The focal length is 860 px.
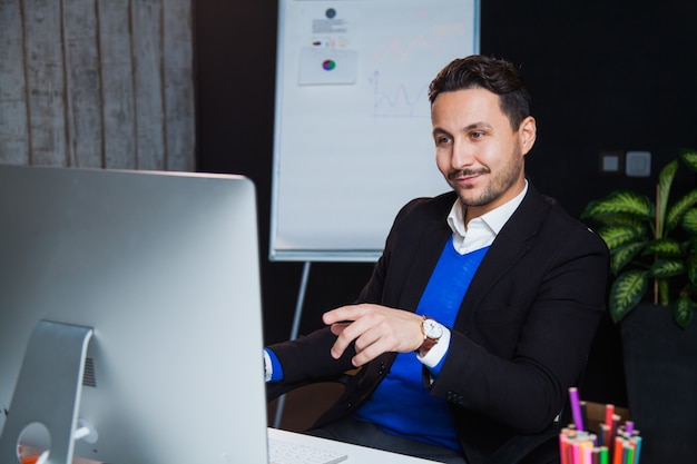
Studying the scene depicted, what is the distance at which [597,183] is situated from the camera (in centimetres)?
381

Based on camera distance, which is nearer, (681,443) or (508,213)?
(508,213)

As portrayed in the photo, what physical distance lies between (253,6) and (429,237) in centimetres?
269

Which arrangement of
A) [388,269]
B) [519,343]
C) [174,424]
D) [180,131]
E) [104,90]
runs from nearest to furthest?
[174,424] → [519,343] → [388,269] → [104,90] → [180,131]

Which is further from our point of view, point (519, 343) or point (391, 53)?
point (391, 53)

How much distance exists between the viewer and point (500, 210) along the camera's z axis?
1958 millimetres

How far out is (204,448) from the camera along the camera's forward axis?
1.08m

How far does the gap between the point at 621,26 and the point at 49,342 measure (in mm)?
3173

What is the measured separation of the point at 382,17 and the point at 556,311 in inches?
72.3

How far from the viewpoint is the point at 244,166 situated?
15.0 ft

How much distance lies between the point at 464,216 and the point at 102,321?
1129 mm

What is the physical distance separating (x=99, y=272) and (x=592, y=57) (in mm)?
3111

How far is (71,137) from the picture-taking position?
357 centimetres

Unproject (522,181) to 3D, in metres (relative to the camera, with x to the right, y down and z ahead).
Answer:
(0.41, -0.12, 2.00)

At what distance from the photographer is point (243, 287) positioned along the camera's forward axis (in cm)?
100

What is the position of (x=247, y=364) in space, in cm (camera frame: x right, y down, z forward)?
(-12, 16, 102)

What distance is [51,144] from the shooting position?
3459 mm

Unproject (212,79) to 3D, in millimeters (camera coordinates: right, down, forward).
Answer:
(-726, -812, 4566)

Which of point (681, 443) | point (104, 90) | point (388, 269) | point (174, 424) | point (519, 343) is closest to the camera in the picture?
point (174, 424)

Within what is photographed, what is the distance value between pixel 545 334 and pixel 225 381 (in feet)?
2.90

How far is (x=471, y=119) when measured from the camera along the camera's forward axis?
191cm

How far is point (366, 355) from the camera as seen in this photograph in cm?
136
